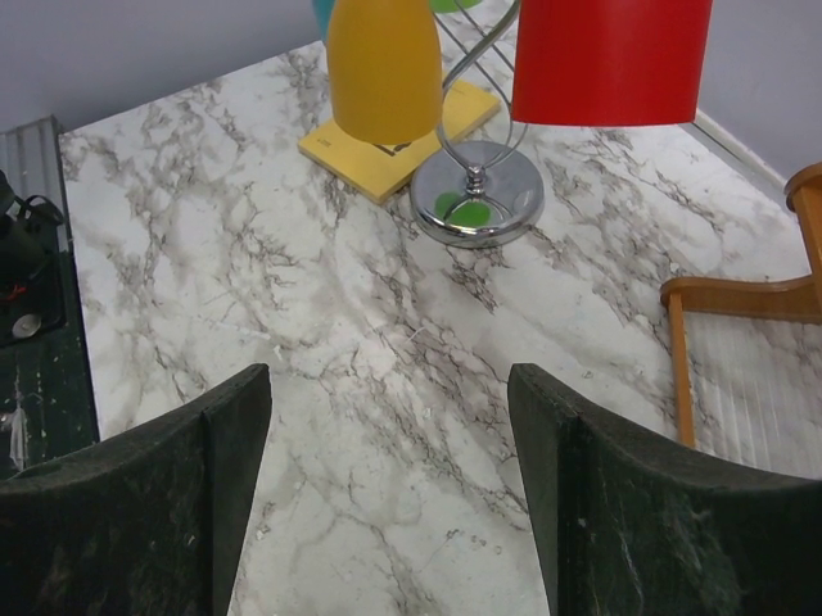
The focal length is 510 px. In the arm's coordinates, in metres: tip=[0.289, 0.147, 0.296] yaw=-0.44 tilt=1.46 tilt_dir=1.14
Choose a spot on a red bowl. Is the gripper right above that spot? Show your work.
Red bowl: at (609, 58)
Where the gripper would land: (432, 536)
Error right in the picture ≈ 0.087 m
Error up in the picture ≈ 0.124 m
Picture right, in the arm's axes = (cos(yaw), sin(yaw)) = (cos(-0.44), sin(-0.44)) = (0.905, -0.426)
Picture up, in the arm's axes = (-sin(yaw), cos(yaw)) = (0.426, 0.905)
Move = error right · picture right + error up · picture up = 0.087 · (0.905, -0.426) + 0.124 · (0.426, 0.905) = (0.132, 0.075) m
Goal = tip + move = (0.289, 0.147) + (0.132, 0.075) = (0.421, 0.222) m
Length of the move = √(0.132² + 0.075²) = 0.152 m
Lined up (within 0.02 m)? 0.152 ≥ 0.02, so no
